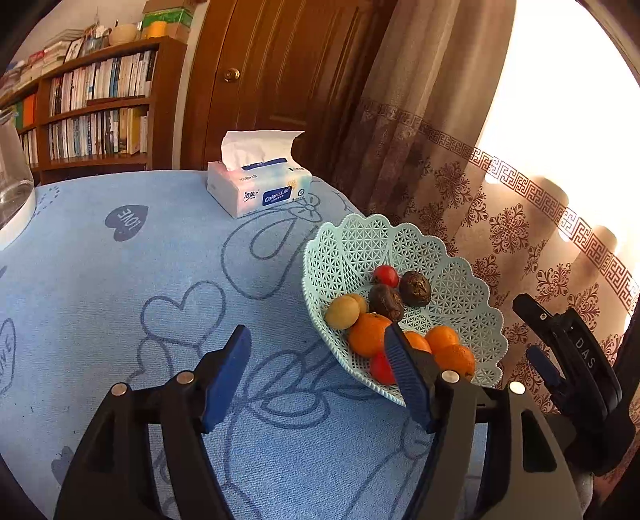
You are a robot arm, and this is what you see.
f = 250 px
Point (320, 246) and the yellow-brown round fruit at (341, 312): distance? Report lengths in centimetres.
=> 6.6 cm
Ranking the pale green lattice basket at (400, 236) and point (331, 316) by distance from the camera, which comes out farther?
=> the pale green lattice basket at (400, 236)
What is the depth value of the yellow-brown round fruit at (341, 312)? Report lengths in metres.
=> 0.185 m
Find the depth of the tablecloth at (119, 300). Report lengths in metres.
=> 0.159 m
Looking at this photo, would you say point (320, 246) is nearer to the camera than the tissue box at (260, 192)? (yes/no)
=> yes
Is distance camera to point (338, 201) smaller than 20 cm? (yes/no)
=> no
